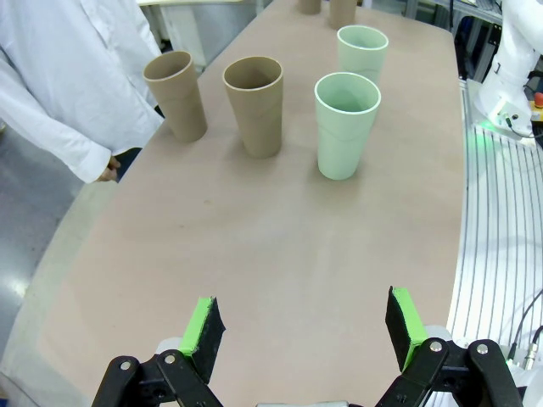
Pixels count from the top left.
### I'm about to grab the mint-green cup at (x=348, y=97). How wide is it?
73 millimeters

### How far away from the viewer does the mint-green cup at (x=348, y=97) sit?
425 millimeters

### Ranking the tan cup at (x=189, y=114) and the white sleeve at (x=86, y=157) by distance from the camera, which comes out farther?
the white sleeve

